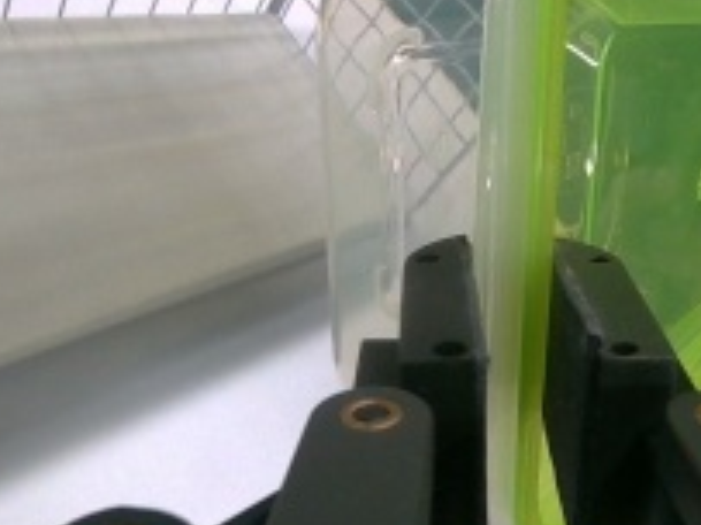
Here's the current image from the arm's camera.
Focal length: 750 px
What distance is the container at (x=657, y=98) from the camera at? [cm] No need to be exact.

I'd estimate 18 cm.

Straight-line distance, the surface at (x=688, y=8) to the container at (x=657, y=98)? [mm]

About 22 mm, straight-line.

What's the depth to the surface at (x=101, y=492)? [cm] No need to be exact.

Close to 28 cm.

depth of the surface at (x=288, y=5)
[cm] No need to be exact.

The depth is 50 cm.

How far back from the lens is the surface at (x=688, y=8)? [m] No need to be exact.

The surface at (x=688, y=8) sits about 0.18 m away.

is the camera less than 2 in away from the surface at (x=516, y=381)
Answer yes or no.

No.

